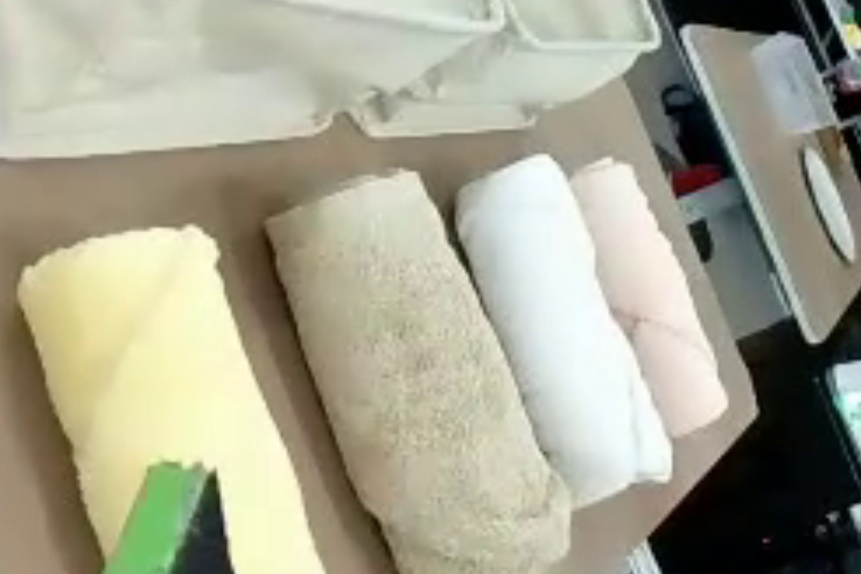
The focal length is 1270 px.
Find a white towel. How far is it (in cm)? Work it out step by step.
Pixel: (523, 236)
Opposite edges: (499, 173), (620, 486)
Apparent size = sqrt((620 - 499)**2 + (486 - 173)**2) = 336 px
True size ~ 20.7 cm
Distance from the camera = focal length * true size / apparent size = 1270 * 20.7 / 336 = 78.2 cm
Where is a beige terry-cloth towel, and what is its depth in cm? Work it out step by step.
Pixel: (453, 481)
Opposite edges: (336, 432), (502, 356)
Apparent size = sqrt((502 - 336)**2 + (432 - 356)**2) = 183 px
True size ~ 8.6 cm
Distance from the camera = focal length * true size / apparent size = 1270 * 8.6 / 183 = 59.7 cm
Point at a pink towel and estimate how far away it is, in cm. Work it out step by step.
Pixel: (642, 274)
Opposite edges: (591, 165), (706, 424)
Apparent size = sqrt((706 - 591)**2 + (424 - 165)**2) = 283 px
True size ~ 20.9 cm
Distance from the camera = focal length * true size / apparent size = 1270 * 20.9 / 283 = 93.8 cm
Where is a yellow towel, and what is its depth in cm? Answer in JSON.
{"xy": [152, 379], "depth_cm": 41.7}
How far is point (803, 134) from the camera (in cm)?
266.9
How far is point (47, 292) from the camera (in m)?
0.42
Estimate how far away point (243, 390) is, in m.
0.44
